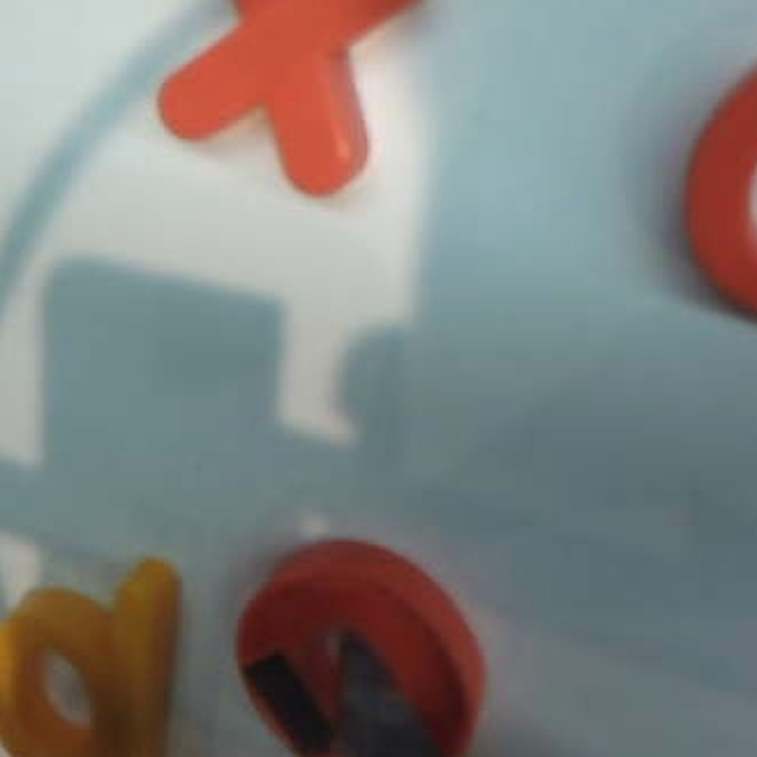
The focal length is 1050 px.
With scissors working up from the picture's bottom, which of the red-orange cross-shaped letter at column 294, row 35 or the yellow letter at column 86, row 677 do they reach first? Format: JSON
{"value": "the yellow letter"}
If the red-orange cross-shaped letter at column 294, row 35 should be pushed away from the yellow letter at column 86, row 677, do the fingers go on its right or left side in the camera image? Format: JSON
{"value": "left"}
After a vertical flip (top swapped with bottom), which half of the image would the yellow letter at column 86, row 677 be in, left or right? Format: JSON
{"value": "left"}
